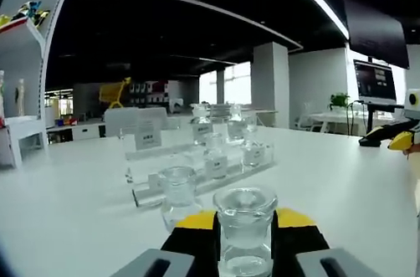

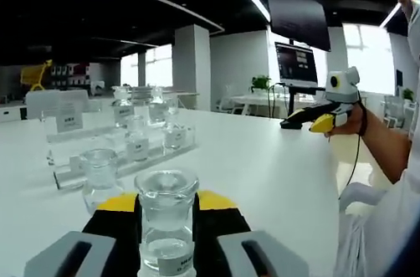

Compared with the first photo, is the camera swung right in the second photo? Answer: yes
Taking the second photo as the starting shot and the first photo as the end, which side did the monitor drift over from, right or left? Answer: left
